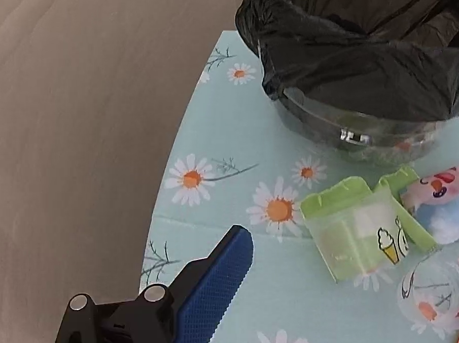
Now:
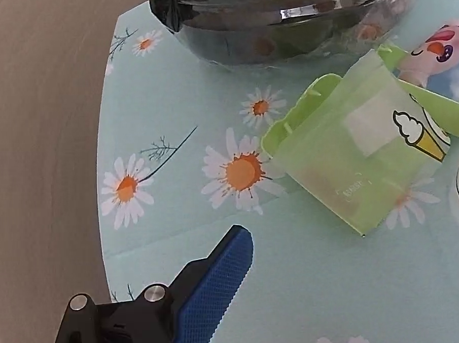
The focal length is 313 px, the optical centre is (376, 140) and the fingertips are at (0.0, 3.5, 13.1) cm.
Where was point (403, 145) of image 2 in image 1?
[377, 246]
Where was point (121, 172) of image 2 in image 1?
[191, 166]
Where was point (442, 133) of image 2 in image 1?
[404, 248]
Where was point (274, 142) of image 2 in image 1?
[308, 208]
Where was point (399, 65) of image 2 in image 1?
[409, 185]
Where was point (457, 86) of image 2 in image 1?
[436, 219]
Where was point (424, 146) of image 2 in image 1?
[389, 252]
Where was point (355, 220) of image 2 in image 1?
[335, 272]
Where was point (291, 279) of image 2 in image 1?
[280, 288]
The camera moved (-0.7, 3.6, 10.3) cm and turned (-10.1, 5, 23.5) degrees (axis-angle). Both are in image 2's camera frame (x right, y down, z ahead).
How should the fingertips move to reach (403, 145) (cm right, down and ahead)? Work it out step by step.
In image 1: (377, 246)
Lens distortion: too large to triangulate
Estimated depth ≈ 13.2 cm
Right of the camera = (x - centre x) * depth / focal length = (403 - 376) * 13.2 / 313 = 1.1 cm
Down from the camera = (y - centre y) * depth / focal length = (145 - 140) * 13.2 / 313 = 0.2 cm
Offset = (right, down, depth) - fingertips = (1.1, 0.2, 13.2) - (0.0, 3.5, 13.1) = (1.1, -3.3, 0.1) cm
Between the fingers? no
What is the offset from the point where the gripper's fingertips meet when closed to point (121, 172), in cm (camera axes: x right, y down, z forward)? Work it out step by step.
In image 1: (191, 166)
Lens distortion: too large to triangulate
Estimated depth ≈ 18.8 cm
Right of the camera ≈ -20.4 cm
Down from the camera ≈ 2.6 cm
Offset = (right, down, depth) - fingertips = (-20.4, 2.6, 18.8) - (0.0, 3.5, 13.1) = (-20.4, -0.9, 5.7) cm
Between the fingers? no
